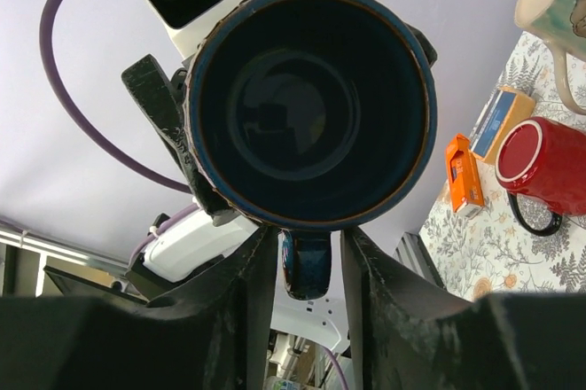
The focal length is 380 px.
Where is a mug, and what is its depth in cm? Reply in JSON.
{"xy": [559, 164], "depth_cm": 36.8}
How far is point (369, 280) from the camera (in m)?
0.088
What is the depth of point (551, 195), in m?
0.389
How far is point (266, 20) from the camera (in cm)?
12.5
